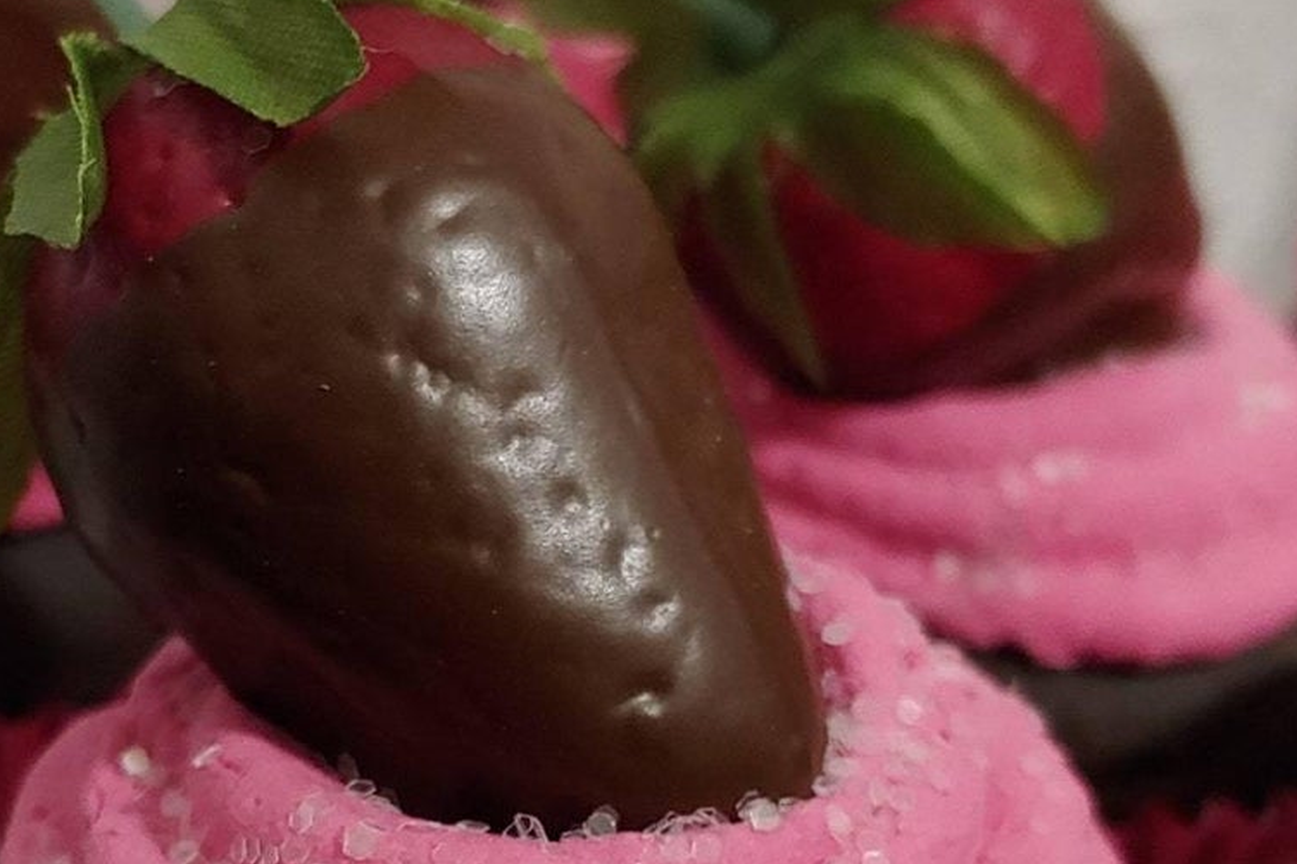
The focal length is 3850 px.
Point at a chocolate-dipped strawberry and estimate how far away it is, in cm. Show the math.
Location: (390, 371)
Opposite edges: (176, 7), (652, 821)
Apparent size = sqrt((652 - 176)**2 + (821 - 7)**2) = 943 px
Real size ~ 4.4 cm
Depth = focal length * real size / apparent size = 3850 * 4.4 / 943 = 18.0 cm
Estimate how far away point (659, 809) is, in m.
0.184
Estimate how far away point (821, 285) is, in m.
0.233
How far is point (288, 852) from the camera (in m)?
0.184
